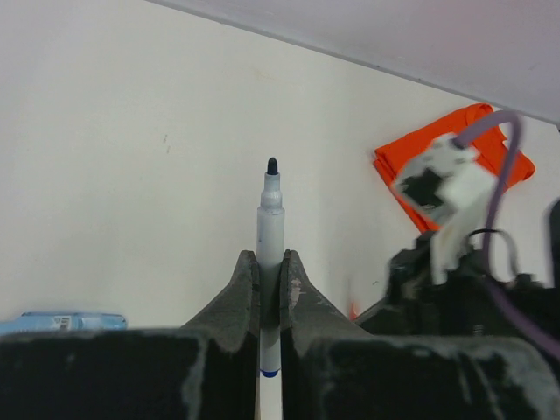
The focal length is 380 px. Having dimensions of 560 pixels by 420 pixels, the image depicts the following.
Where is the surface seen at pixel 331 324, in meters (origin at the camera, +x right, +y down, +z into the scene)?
(0.011, 0.024, 0.080)

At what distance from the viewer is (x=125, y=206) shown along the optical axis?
1.305ft

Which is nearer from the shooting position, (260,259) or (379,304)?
(260,259)

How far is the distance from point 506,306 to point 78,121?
44.1 centimetres

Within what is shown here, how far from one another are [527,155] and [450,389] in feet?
2.677

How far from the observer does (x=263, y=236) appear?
0.120 meters

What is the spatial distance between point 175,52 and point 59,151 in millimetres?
217

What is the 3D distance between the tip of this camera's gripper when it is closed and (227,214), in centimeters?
29.2

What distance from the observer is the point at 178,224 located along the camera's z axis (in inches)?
16.11

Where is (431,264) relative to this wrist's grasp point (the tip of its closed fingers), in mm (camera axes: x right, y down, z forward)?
(96, 15, 84)

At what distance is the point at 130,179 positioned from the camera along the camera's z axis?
0.414m

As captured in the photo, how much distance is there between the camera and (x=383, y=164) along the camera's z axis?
21.34 inches

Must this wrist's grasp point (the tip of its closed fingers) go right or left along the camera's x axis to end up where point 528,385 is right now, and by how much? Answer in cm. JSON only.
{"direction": "right", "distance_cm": 2.4}

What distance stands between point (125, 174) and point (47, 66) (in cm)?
17.0

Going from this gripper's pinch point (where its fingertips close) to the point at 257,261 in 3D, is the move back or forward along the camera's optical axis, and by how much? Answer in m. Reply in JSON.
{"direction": "back", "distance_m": 0.022}

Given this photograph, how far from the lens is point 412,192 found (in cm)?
22.5

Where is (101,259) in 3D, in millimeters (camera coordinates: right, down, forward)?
(-174, 48, 365)

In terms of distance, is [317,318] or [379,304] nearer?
[317,318]

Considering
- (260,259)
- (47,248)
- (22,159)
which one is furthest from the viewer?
(22,159)

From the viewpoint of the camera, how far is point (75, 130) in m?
0.416

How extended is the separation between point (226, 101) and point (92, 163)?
7.62 inches

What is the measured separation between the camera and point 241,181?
0.461 meters

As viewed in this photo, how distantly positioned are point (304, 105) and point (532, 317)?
42.8cm

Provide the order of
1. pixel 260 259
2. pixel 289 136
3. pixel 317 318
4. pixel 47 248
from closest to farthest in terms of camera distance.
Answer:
pixel 317 318 < pixel 260 259 < pixel 47 248 < pixel 289 136

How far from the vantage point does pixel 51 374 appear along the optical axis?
0.108 ft

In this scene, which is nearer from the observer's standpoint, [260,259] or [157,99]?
[260,259]

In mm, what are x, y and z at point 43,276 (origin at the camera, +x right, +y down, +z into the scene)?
(-217, 61, 342)
